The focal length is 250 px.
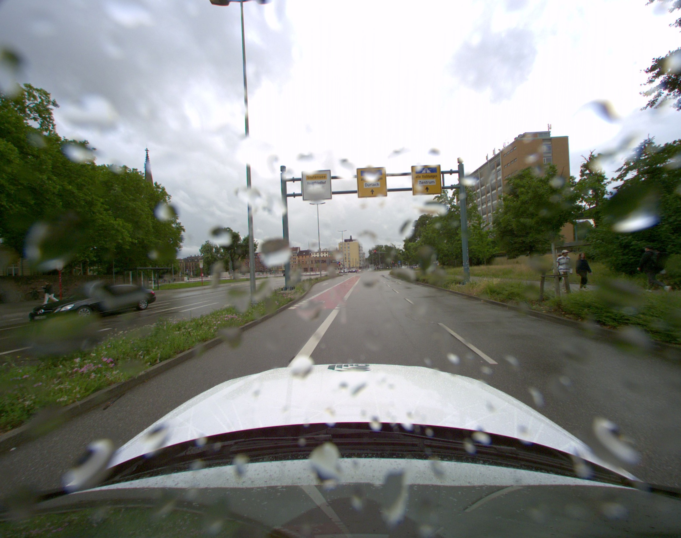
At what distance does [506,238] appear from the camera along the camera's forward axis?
2753 cm

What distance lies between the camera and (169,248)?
50.2 m

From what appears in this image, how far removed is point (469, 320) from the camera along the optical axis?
7.18 meters

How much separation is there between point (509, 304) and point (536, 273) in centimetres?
1299

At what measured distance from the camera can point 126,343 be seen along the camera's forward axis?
5394 millimetres

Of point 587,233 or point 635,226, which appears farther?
point 587,233

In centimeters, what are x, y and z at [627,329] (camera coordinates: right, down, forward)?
(533, 116, 481)

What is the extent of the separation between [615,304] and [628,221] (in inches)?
479

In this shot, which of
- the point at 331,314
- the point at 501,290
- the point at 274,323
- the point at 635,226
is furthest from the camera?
the point at 635,226

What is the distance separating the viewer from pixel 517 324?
639 cm

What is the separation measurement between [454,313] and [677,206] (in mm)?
14291

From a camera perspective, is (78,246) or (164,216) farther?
(164,216)

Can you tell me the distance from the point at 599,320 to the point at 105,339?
33.6ft

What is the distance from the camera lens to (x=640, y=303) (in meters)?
4.61

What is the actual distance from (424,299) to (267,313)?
290 inches

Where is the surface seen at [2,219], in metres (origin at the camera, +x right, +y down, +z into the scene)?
(-24.03, -3.31, 17.88)

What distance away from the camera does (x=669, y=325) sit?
438 cm

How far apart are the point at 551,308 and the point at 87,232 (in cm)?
3201

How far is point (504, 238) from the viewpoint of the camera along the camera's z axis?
2803 cm

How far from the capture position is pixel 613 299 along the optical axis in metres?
5.55

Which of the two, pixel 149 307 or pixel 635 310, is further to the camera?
pixel 149 307

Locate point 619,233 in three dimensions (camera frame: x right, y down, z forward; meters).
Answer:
(15.63, -1.90, 14.51)

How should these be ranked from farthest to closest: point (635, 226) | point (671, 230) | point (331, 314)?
1. point (635, 226)
2. point (671, 230)
3. point (331, 314)
